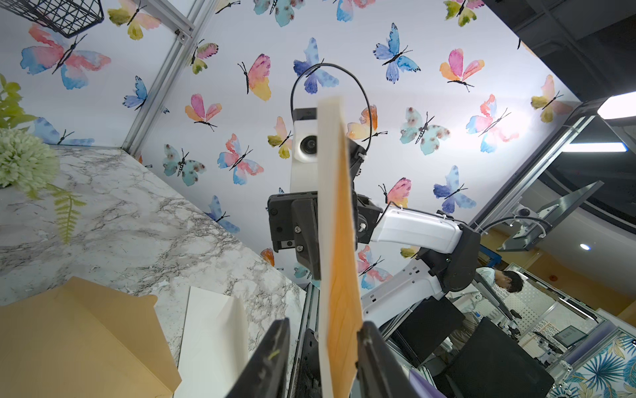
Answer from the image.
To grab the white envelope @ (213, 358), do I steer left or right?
It's left for the white envelope @ (213, 358).
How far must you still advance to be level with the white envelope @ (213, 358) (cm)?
It's 17.4 cm.
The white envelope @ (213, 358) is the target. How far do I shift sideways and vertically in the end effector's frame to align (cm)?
It's 19.2 cm left and 32.1 cm down in the gripper's frame.
